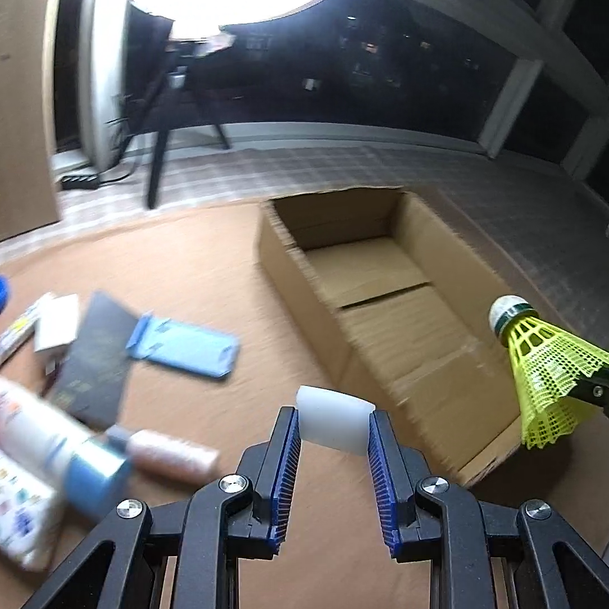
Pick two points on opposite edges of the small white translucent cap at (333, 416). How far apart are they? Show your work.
Actual size ~ 2.0 cm
Edge pixels: (325, 446), (340, 392)
Size in the image = sqrt((340 - 325)**2 + (446 - 392)**2) = 56 px
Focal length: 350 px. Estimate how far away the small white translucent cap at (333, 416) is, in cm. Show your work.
Distance from the camera = focal length * actual size / size in the image = 350 * 2.0 / 56 = 12.5 cm
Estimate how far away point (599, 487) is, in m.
0.24
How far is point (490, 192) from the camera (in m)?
0.61
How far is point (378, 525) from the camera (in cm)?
19.4
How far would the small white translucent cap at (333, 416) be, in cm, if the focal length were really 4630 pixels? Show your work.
Distance from the camera = focal length * actual size / size in the image = 4630 * 2.0 / 56 = 165.4 cm
